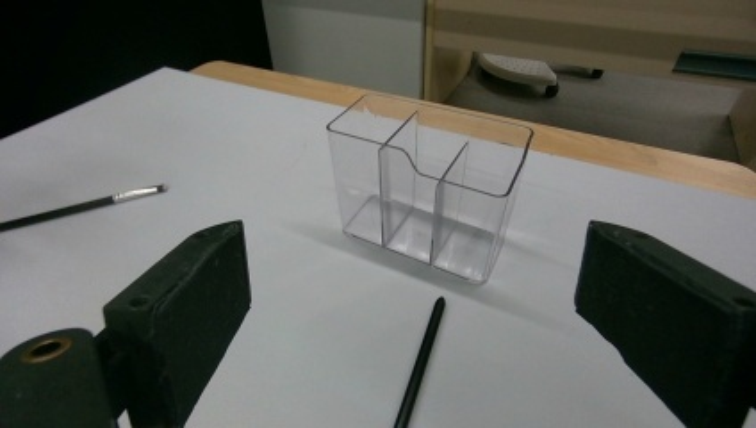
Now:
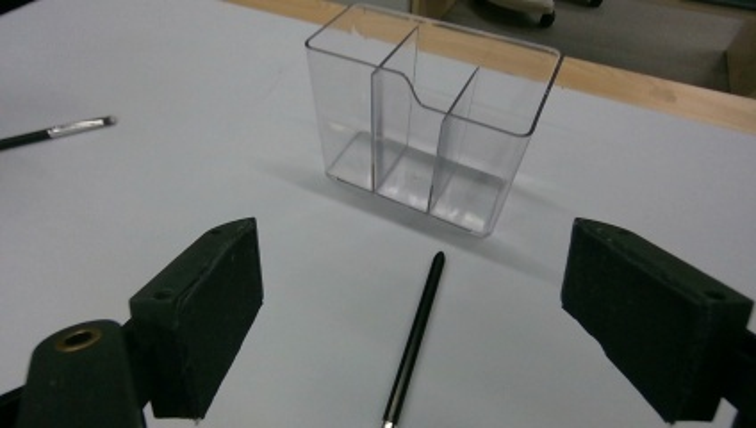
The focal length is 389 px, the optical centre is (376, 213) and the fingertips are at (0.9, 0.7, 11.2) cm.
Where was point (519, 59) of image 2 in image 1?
[505, 133]
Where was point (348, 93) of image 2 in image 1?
[361, 164]
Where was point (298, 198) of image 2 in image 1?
[318, 253]
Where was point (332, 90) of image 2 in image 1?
[348, 162]
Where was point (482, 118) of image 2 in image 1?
[471, 182]
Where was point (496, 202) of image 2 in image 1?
[489, 253]
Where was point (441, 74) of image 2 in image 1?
[439, 146]
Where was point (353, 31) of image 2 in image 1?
[366, 115]
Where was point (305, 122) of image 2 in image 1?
[326, 188]
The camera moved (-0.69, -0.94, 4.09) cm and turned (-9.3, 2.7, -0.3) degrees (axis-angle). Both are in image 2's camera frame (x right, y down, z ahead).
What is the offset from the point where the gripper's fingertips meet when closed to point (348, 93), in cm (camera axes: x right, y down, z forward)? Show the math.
In image 1: (361, 164)
Lens distortion: small
Corrected for the turn = (361, 164) rotated by (9.3, -2.7, 0.3) degrees = (342, 98)
Parallax in x = 342 - 348 = -6 px, too small to triangulate
Depth by eye ≈ 21.5 cm
Right of the camera = (x - centre x) × depth / focal length = (348 - 376) × 21.5 / 389 = -1.5 cm
Down from the camera = (y - centre y) × depth / focal length = (93 - 213) × 21.5 / 389 = -6.6 cm
From the fingertips = (right, down, depth) - fingertips = (-1.5, -6.6, 21.5) - (0.9, 0.7, 11.2) = (-2.4, -7.3, 10.3) cm
Between the fingers? no
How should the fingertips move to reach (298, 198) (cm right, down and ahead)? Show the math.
In image 1: (318, 253)
Lens distortion: small
Corrected for the turn = (318, 253) rotated by (9.3, -2.7, 0.3) degrees = (299, 189)
Parallax in y = 189 - 198 = -9 px, too small to triangulate
Depth by eye ≈ 27.2 cm
Right of the camera = (x - centre x) × depth / focal length = (298 - 376) × 27.2 / 389 = -5.5 cm
Down from the camera = (y - centre y) × depth / focal length = (198 - 213) × 27.2 / 389 = -1.0 cm
From the fingertips = (right, down, depth) - fingertips = (-5.5, -1.0, 27.2) - (0.9, 0.7, 11.2) = (-6.4, -1.7, 16.0) cm
Between the fingers? no
